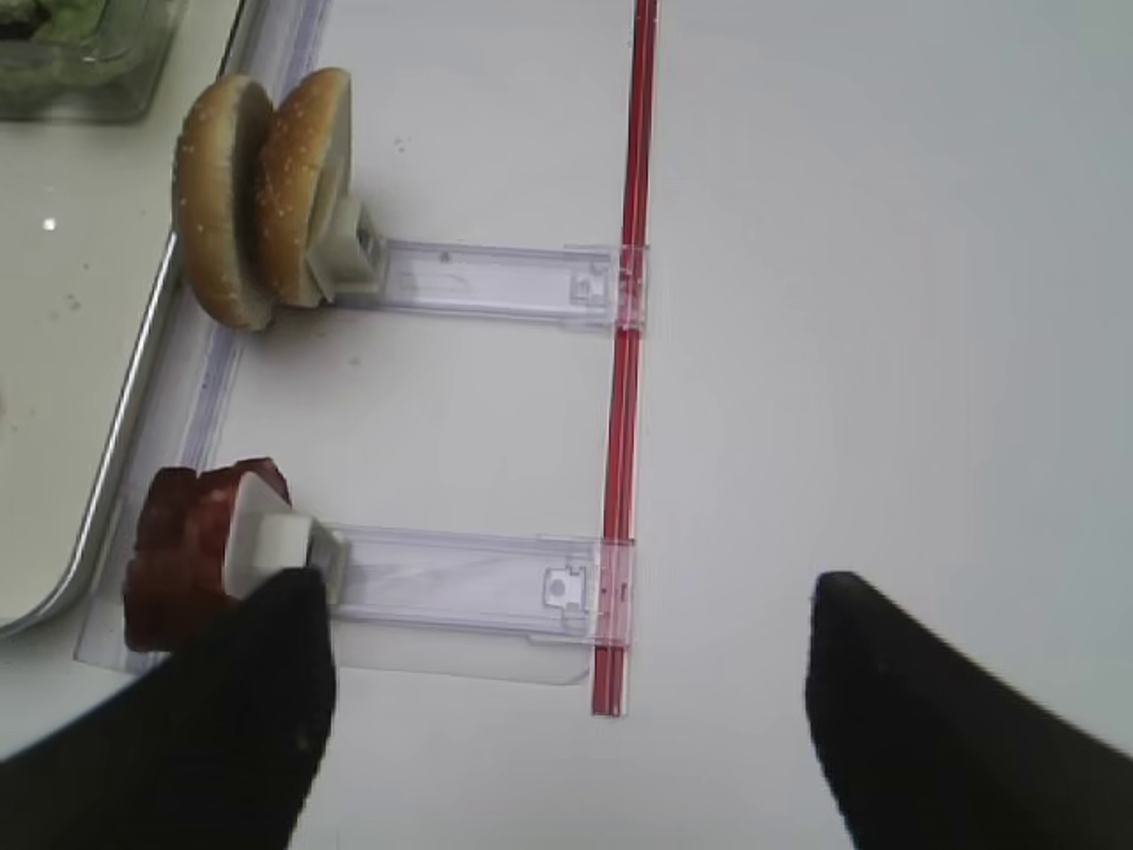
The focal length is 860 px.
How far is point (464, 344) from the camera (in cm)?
35.5
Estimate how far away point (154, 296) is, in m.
0.336
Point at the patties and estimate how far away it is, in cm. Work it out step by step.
Location: (186, 539)
Edge pixels: (138, 651), (232, 466)
Size in the image = √((232 - 138)² + (651 - 466)²) = 208 px
True size ≈ 6.2 cm
Depth = focal length · true size / size in the image = 860 · 6.2 / 208 = 25.6 cm
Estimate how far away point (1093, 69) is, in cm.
40.9
